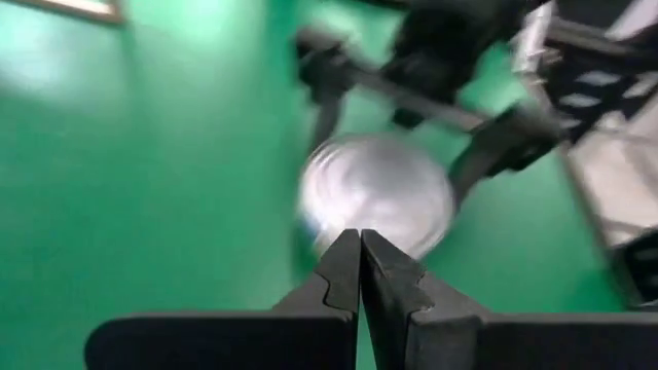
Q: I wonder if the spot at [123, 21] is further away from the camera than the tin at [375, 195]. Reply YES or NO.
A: YES
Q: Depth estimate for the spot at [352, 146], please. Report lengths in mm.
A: 211 millimetres
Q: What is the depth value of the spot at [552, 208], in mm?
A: 288 millimetres
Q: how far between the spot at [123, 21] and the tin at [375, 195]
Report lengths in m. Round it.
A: 0.36 metres
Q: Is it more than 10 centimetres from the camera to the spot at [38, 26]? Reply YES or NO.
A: YES
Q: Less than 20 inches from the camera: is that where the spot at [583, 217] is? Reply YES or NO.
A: YES
